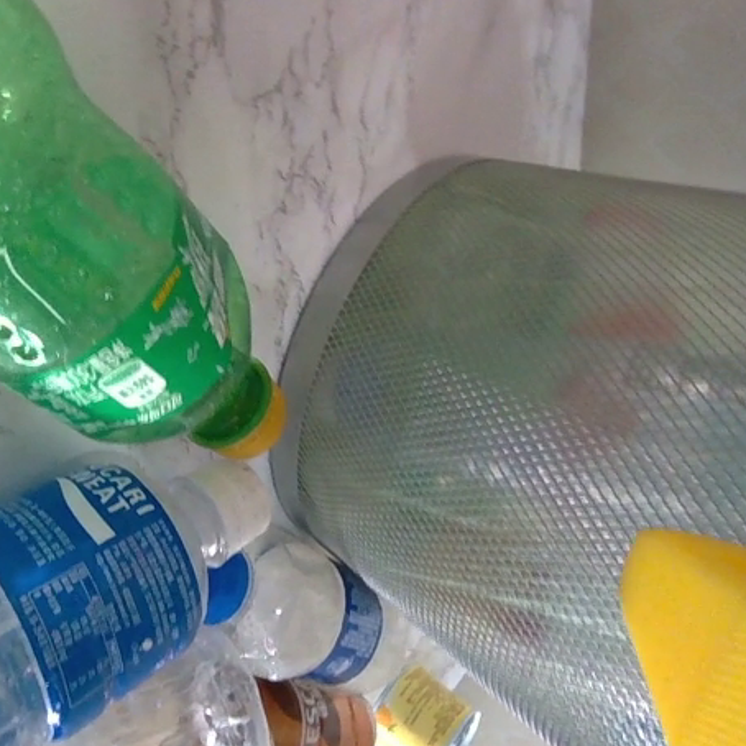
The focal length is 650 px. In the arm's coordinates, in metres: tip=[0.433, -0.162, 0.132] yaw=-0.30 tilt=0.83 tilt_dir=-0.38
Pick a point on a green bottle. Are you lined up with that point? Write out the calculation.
Green bottle: pixel (0, 244)
Where the gripper would land if lowered vertically: (78, 389)
Error right in the image ≈ -0.007 m
Error up in the image ≈ 0.033 m
Image right, in the arm's axes = (cos(yaw), sin(yaw)) = (cos(-0.30), sin(-0.30)) = (0.955, -0.296)
Image up, in the arm's axes = (-sin(yaw), cos(yaw)) = (0.296, 0.955)
Move = error right * image right + error up * image up = -0.007 * (0.955, -0.296) + 0.033 * (0.296, 0.955) = (0.003, 0.034) m
Goal = tip + move = (0.433, -0.162) + (0.003, 0.034) = (0.436, -0.128) m
Distance to move = sqrt(0.003^2 + 0.034^2) = 0.034 m
Lined up (within 0.02 m)? 0.034 >= 0.02, so no
